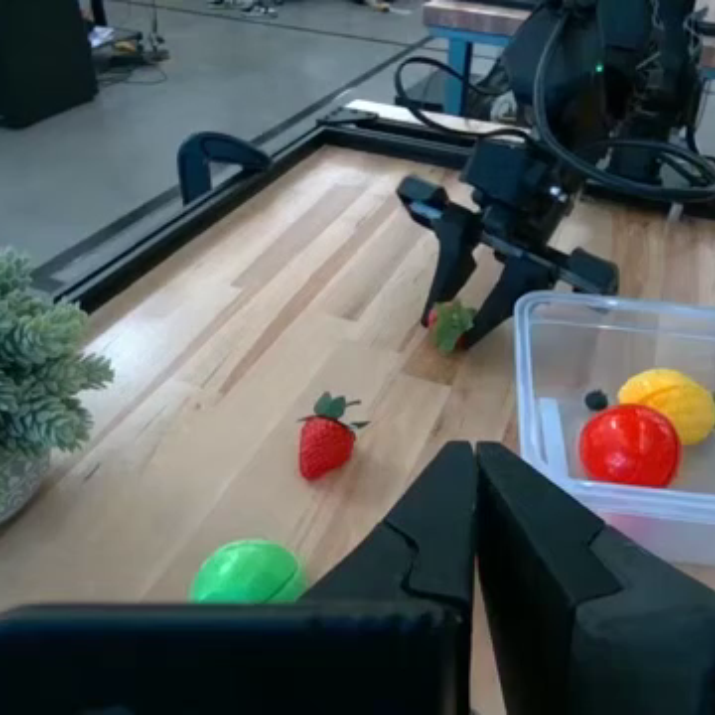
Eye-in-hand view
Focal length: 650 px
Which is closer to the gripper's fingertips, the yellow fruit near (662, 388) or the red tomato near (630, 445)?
the red tomato
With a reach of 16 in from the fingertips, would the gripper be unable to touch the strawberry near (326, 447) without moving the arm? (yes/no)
no
